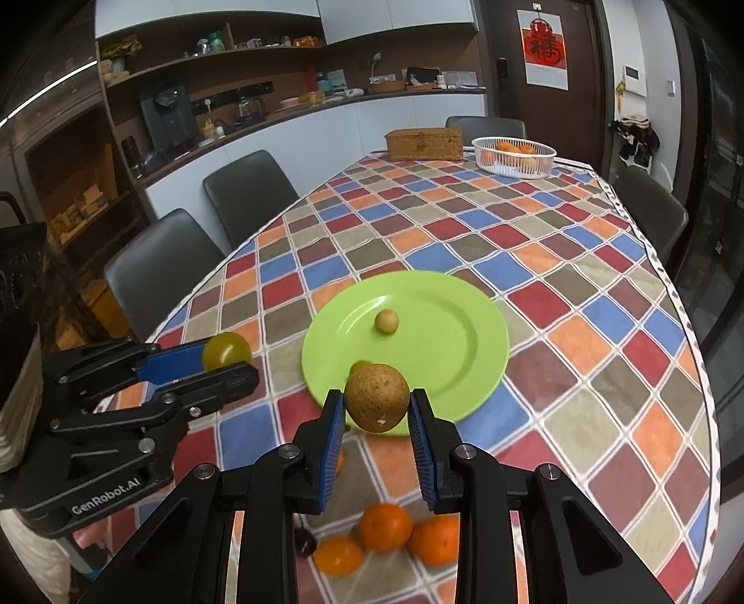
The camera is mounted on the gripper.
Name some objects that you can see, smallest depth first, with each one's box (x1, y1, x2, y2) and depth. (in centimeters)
dark purple fruit: [294, 527, 318, 557]; 16.4 cm
green plate: [302, 270, 509, 421]; 30.1 cm
white plastic basket: [472, 137, 557, 179]; 60.4 cm
dark gray chair: [104, 209, 225, 341]; 66.8 cm
brown woven box: [385, 127, 463, 161]; 77.9 cm
dark gray chair: [445, 116, 527, 146]; 97.9 cm
dark gray chair: [203, 150, 298, 249]; 98.6 cm

